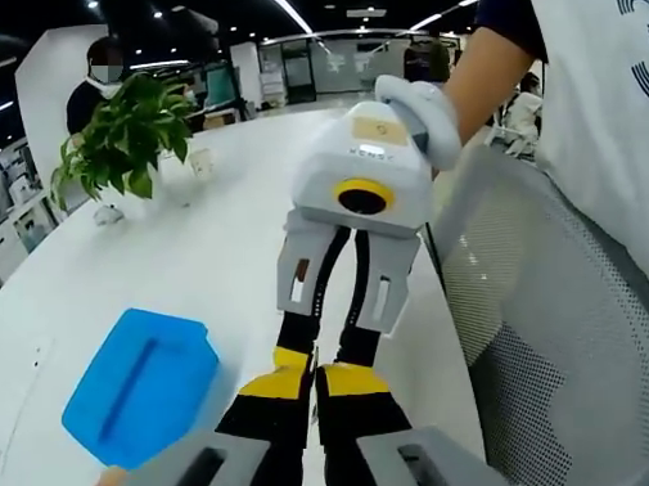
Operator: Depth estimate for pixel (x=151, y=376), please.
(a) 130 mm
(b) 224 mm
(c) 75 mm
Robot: (b)
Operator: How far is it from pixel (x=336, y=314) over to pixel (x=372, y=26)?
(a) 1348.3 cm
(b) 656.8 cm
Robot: (b)
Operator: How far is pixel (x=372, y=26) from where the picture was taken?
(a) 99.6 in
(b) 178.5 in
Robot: (b)
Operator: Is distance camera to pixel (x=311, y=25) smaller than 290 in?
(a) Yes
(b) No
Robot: (a)
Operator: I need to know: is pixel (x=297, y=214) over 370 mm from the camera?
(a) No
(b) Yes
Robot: (a)
